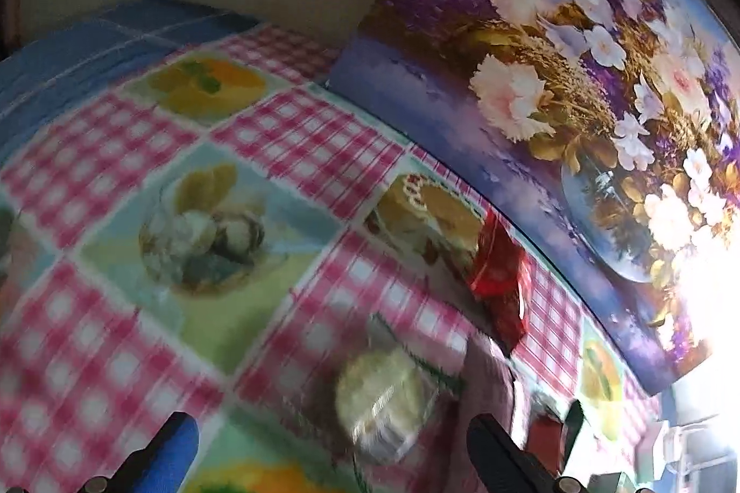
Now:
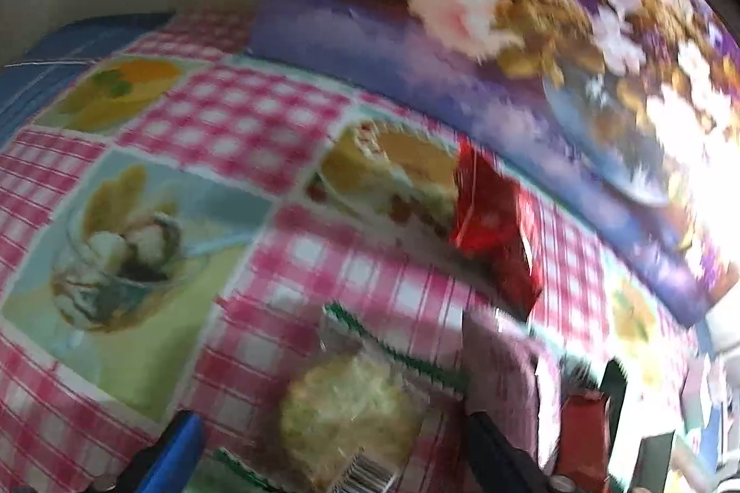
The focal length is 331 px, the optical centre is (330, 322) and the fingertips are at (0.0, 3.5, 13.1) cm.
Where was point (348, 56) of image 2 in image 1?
[410, 112]
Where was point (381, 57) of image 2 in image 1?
[436, 120]
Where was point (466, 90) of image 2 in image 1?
[498, 162]
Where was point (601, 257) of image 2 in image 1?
[581, 319]
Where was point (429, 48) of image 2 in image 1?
[477, 121]
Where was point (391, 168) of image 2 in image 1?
[428, 217]
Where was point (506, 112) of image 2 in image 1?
[525, 187]
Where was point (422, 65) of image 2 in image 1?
[467, 134]
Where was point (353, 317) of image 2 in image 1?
[389, 326]
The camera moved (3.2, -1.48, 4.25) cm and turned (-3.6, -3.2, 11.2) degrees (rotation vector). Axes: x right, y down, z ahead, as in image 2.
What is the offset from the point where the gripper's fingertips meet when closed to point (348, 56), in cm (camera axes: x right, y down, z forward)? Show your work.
Match in image 1: (410, 112)
Lens distortion: too large to triangulate
Depth by eye ≈ 19.3 cm
Right of the camera ≈ 1.4 cm
Down from the camera ≈ -20.5 cm
From the fingertips = (right, down, depth) - fingertips = (1.4, -20.5, 19.3) - (0.0, 3.5, 13.1) = (1.4, -24.0, 6.2) cm
Between the fingers? no
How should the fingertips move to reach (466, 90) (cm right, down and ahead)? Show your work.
Match in image 1: (498, 162)
Lens distortion: too large to triangulate
Depth by eye ≈ 18.7 cm
Right of the camera ≈ 10.2 cm
Down from the camera ≈ -17.5 cm
From the fingertips = (right, down, depth) - fingertips = (10.2, -17.5, 18.7) - (0.0, 3.5, 13.1) = (10.2, -21.0, 5.6) cm
Between the fingers? no
